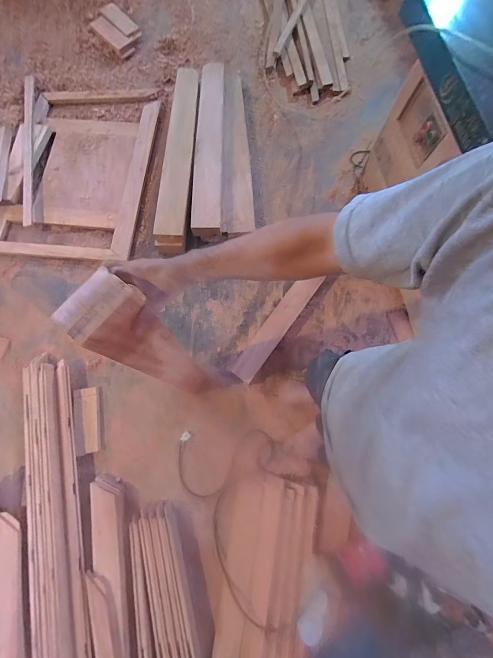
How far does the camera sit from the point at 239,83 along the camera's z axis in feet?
5.194

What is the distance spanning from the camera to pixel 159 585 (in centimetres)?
120.7

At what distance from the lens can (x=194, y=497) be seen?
1326 millimetres

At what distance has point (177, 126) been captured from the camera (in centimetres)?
150.3

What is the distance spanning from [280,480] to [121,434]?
700 millimetres

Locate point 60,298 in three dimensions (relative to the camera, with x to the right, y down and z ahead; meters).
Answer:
(-0.907, -0.153, 1.426)

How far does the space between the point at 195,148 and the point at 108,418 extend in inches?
51.02

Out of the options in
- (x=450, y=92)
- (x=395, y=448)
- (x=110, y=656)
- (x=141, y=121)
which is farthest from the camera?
(x=141, y=121)

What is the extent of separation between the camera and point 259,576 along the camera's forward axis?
1.261 metres

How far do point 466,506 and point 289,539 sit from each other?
46.06 inches

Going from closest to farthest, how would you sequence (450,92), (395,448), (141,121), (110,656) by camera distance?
(395,448) → (450,92) → (110,656) → (141,121)

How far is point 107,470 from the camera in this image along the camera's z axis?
1286 mm

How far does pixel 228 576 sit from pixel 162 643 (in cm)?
29.4

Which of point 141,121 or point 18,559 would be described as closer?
point 18,559

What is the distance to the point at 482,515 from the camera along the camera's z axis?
0.859ft

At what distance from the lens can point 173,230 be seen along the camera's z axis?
4.434 feet

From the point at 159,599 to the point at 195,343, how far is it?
0.983 meters

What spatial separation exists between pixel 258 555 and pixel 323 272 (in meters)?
1.306

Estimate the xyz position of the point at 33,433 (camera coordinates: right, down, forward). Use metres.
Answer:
(-0.884, 0.427, 1.249)

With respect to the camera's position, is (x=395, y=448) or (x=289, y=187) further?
(x=289, y=187)

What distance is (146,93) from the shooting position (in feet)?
5.252

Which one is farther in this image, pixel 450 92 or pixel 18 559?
pixel 18 559

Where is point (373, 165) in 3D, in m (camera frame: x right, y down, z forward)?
(0.585, -0.761, 1.399)
